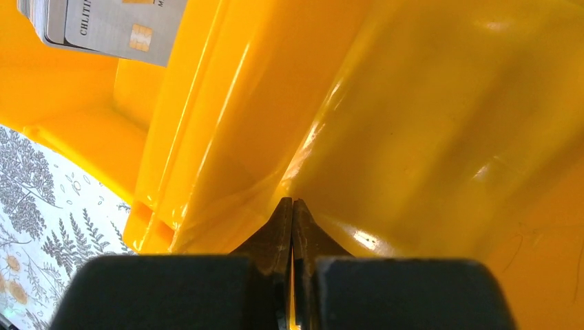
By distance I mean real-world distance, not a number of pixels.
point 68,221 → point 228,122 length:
25cm
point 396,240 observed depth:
14cm
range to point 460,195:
13cm
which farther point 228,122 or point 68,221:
point 68,221
